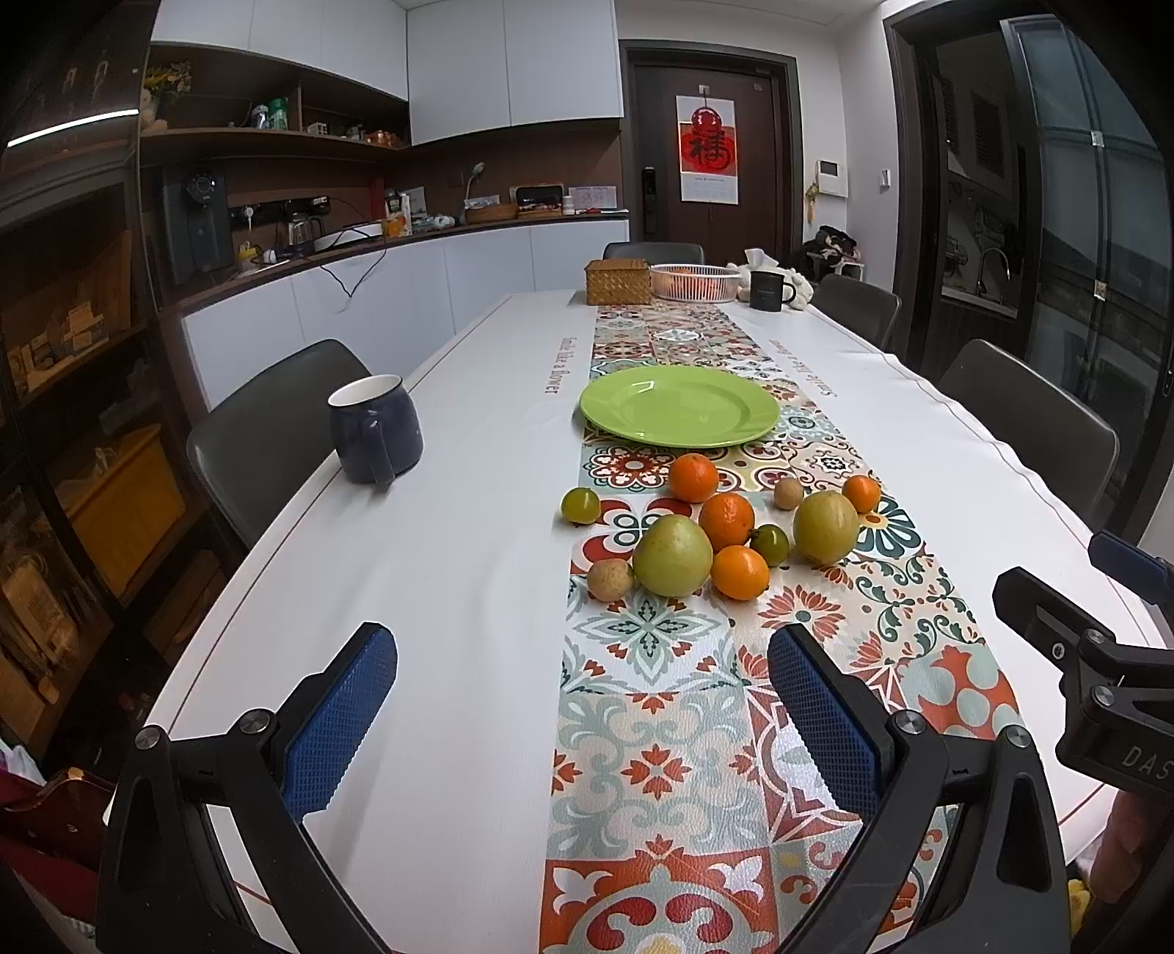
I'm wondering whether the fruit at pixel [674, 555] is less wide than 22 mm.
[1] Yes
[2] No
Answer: [2]
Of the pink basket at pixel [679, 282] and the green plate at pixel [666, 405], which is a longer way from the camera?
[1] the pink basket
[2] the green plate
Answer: [1]
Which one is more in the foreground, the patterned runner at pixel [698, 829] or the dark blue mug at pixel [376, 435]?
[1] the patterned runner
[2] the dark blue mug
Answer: [1]
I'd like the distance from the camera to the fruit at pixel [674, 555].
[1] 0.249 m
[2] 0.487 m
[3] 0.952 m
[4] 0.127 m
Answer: [1]
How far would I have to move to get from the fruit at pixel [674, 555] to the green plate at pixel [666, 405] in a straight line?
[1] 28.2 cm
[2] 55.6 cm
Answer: [1]
